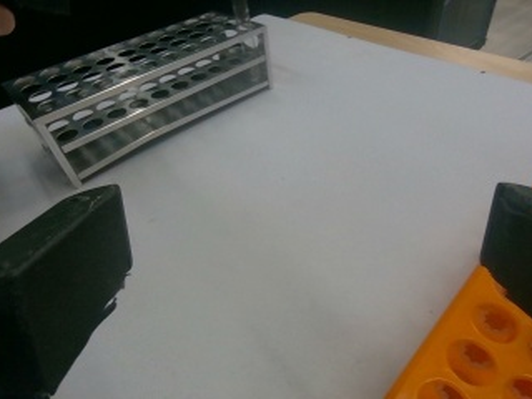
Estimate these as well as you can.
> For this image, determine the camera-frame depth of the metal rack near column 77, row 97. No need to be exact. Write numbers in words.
Thirty-one centimetres.
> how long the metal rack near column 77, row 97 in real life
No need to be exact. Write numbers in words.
Twenty-four centimetres.
